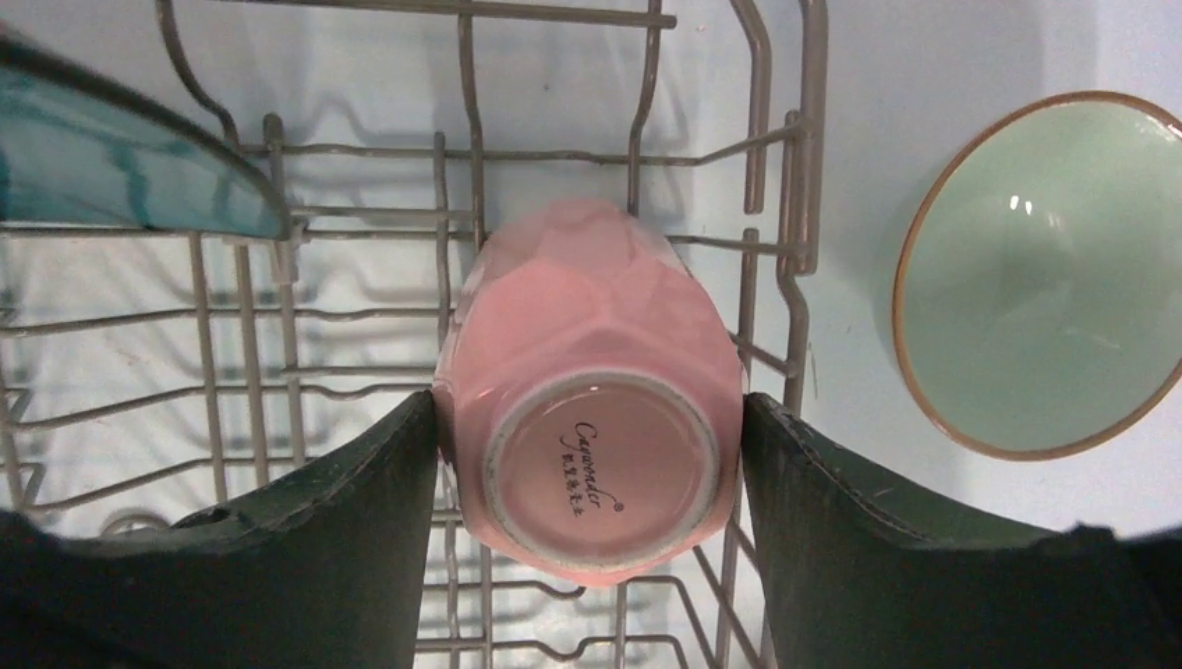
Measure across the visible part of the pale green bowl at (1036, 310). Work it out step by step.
Actual size ≈ 11.9 cm
Edges: (1037, 103), (1037, 457)
Size in the image = 457 − 103 = 354 px
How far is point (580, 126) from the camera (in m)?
0.222
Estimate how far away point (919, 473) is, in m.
0.274
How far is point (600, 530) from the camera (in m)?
0.124
